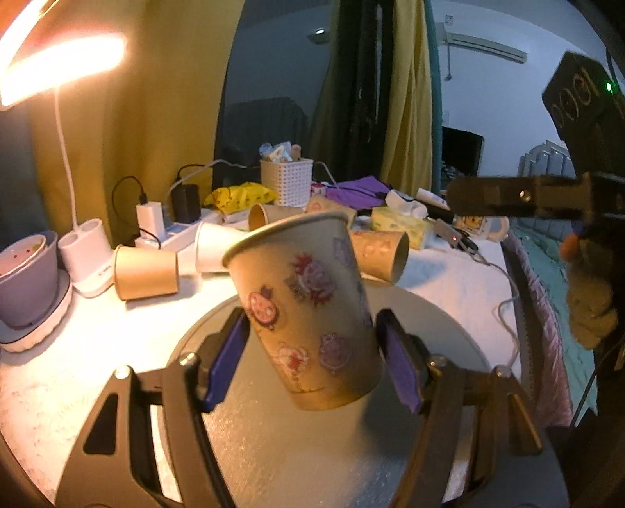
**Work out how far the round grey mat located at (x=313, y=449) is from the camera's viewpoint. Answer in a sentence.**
The distance between the camera and the round grey mat located at (x=313, y=449) comes out to 121mm.

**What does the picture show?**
A gripper holds a flower-patterned paper cup above a round mat on a cluttered white table, with more cups, a lamp and a bed in the room.

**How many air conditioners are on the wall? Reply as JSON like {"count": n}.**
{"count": 1}

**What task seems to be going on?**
Picking up paper cups

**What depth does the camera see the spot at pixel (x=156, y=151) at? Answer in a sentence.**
The spot at pixel (x=156, y=151) is at a depth of 315mm.

